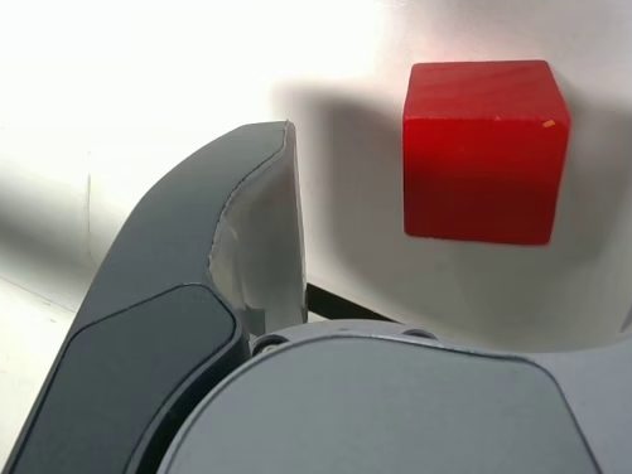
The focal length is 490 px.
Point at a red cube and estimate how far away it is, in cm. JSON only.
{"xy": [485, 124], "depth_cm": 12.3}
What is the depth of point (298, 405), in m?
0.055
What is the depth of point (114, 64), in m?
0.193
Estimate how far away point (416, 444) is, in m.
0.050
